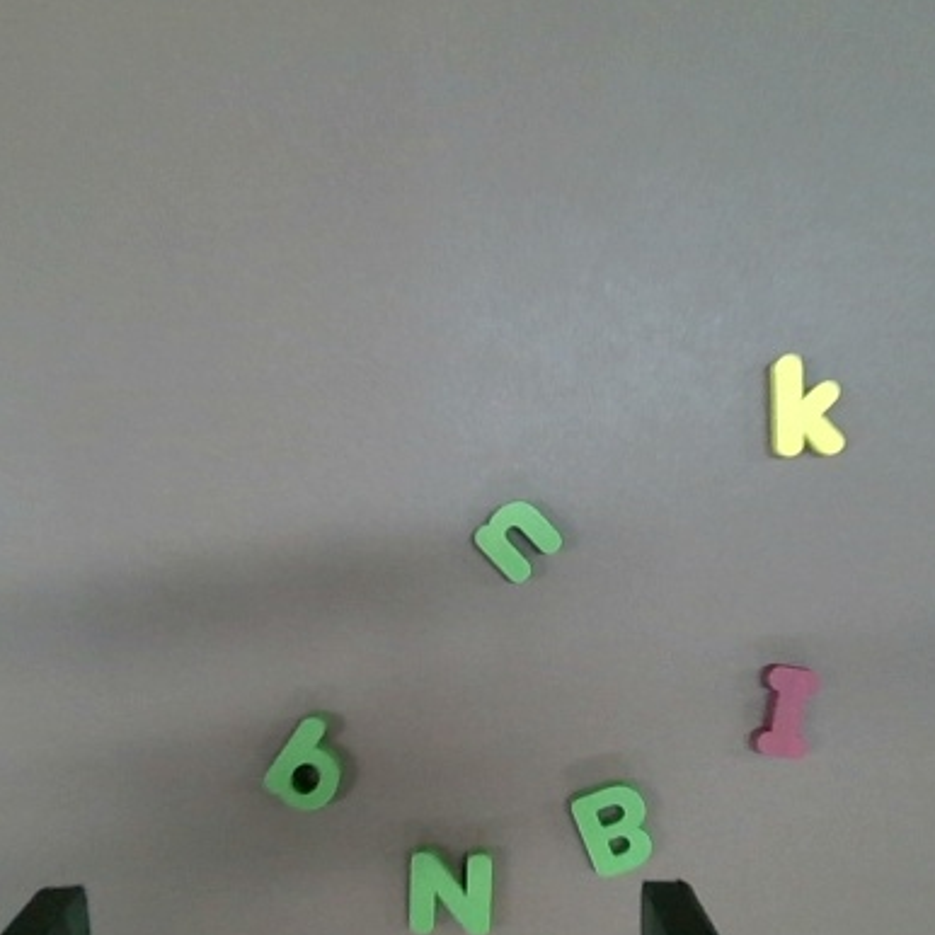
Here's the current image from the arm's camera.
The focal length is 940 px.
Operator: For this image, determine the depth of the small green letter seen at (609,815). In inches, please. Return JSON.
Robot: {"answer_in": 13.3}
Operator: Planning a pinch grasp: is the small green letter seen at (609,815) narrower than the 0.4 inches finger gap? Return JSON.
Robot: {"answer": false}
